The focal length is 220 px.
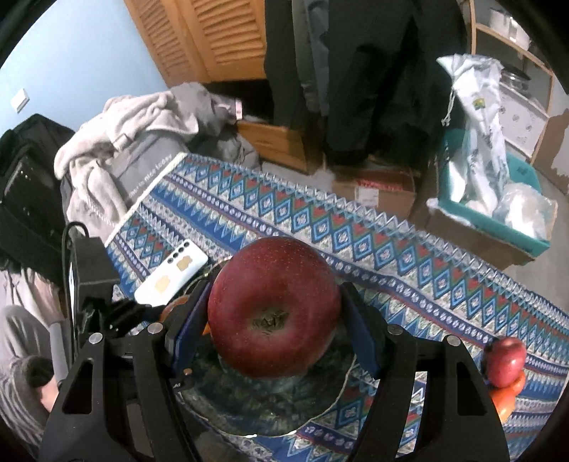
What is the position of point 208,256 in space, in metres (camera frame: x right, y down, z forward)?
(-0.117, 0.046, 0.375)

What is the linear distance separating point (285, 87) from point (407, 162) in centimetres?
43.9

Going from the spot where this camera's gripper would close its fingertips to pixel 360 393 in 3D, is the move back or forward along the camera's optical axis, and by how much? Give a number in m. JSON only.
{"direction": "forward", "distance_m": 0.060}

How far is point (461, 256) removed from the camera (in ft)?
0.77

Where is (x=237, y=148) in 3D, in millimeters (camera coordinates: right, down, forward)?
(-160, -343, 864)

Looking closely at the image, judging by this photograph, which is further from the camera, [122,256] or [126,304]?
[122,256]

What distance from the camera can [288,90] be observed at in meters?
0.48

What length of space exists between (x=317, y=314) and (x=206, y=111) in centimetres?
77.8

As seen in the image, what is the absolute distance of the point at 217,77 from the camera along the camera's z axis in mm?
670

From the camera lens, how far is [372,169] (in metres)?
0.67

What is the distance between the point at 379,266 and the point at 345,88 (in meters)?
0.34

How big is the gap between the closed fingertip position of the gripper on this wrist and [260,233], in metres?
0.24

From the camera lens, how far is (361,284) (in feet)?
0.90

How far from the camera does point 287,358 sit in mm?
75

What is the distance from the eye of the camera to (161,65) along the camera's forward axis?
73.9cm

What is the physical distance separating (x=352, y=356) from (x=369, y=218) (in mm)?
201

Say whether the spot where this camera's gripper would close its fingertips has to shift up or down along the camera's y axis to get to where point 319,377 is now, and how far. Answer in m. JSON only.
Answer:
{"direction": "down", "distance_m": 0.136}

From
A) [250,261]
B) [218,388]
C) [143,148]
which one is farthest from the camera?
[143,148]

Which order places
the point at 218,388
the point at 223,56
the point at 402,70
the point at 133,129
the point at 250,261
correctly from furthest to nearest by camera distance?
1. the point at 223,56
2. the point at 133,129
3. the point at 402,70
4. the point at 218,388
5. the point at 250,261

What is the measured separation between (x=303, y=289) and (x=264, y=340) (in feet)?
0.08

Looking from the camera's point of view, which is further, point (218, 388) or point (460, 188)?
point (460, 188)

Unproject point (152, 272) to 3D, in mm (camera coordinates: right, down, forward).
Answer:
(-243, 84, 378)

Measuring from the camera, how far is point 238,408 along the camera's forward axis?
8.48 inches

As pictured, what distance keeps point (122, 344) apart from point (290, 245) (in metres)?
0.08

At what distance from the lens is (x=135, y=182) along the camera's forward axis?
477 mm

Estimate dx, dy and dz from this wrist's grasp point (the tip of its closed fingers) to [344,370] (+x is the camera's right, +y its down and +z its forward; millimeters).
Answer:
(78, 125, 76)

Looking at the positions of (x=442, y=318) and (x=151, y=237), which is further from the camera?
(x=151, y=237)
